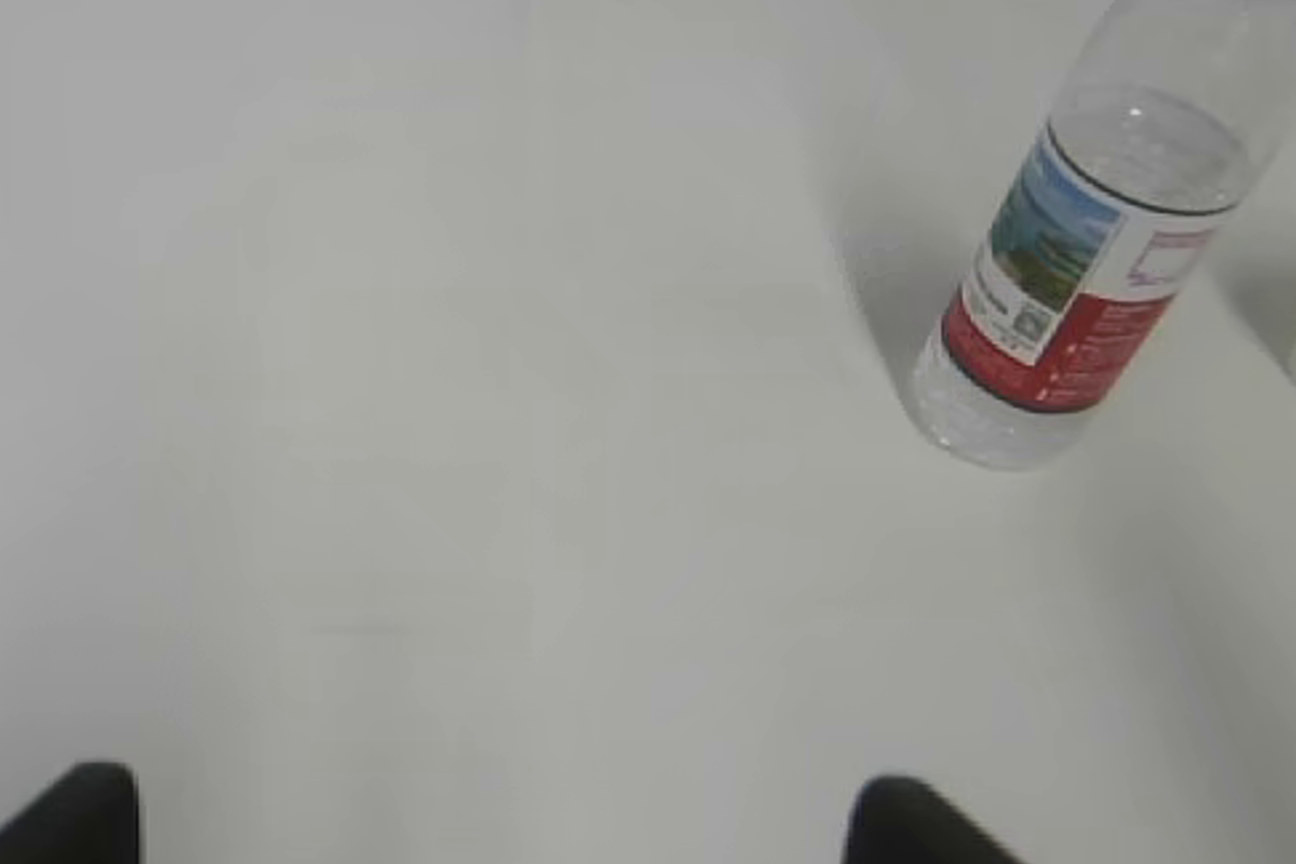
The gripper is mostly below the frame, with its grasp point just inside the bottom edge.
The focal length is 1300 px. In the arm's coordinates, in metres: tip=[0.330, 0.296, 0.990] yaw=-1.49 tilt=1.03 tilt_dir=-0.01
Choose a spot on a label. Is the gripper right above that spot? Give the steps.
Label: pixel (1068, 281)
Going straight down, the gripper lands: below the image
Gap right in the image ≈ 0.192 m
Gap up in the image ≈ 0.248 m
Image right, in the arm's axes = (cos(yaw), sin(yaw)) = (cos(-1.49), sin(-1.49)) = (0.081, -0.997)
Image up, in the arm's axes = (-sin(yaw), cos(yaw)) = (0.997, 0.081)
Move = gap right × image right + gap up × image up = 0.192 × (0.081, -0.997) + 0.248 × (0.997, 0.081) = (0.263, -0.171) m
Goal = tip + move = (0.330, 0.296) + (0.263, -0.171) = (0.593, 0.125) m
Distance to move = √(0.263² + (-0.171)²) = 0.314 m
Lined up (within 0.02 m)? 0.314 ≥ 0.02, so no
